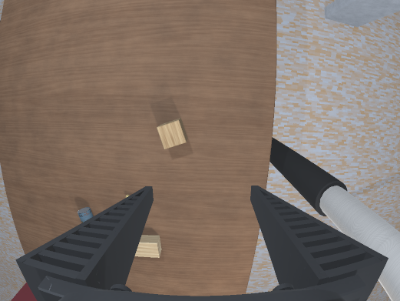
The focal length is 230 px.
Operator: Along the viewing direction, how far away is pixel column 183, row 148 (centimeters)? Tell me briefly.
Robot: I'd estimate 44.5 cm.
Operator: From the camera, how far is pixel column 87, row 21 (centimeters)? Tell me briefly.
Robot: 38.4 cm.
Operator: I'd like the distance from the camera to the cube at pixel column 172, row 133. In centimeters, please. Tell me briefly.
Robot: Somewhere near 39.6 cm.
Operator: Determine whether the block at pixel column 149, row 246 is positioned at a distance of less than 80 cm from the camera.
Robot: yep
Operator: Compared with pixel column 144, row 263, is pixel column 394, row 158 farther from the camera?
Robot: yep
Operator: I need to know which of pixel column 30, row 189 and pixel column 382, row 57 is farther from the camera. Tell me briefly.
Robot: Pixel column 382, row 57 sits farther back.
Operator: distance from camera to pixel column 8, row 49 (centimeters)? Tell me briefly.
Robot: The camera is 39.3 cm from pixel column 8, row 49.
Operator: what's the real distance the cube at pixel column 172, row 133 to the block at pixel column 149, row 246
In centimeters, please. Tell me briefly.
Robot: Estimated: 26.2 cm.
